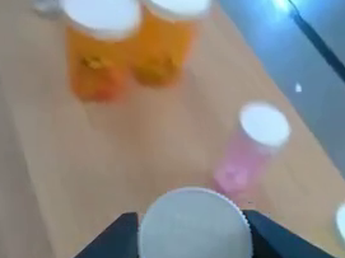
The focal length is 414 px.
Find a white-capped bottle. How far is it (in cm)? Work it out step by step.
Location: (196, 244)
Edges: (138, 246), (252, 246)
Size in pixels = 252 − 138 = 114 px
Actual size ≈ 2.5 cm
Distance from the camera = focal length × actual size ÷ size in pixels = 414 × 2.5 ÷ 114 = 9.1 cm
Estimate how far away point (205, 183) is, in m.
0.257
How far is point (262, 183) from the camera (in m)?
0.265
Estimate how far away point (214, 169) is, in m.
0.262
